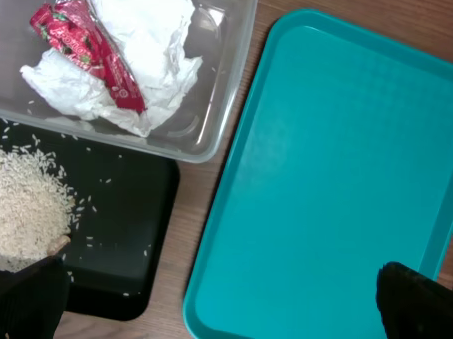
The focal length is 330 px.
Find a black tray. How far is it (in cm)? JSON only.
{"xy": [113, 268], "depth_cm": 37.5}
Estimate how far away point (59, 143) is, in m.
0.359
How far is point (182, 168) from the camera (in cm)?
37.9
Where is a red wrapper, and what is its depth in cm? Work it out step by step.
Position in the image: (61, 22)
Opposite edges: (53, 6), (135, 110)
Apparent span = sqrt((135 - 53)^2 + (110 - 6)^2) = 132 px
Physical span: about 12.5 cm
Depth = focal length * physical span / apparent span = 330 * 12.5 / 132 = 31.2 cm
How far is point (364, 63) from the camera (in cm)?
39.7
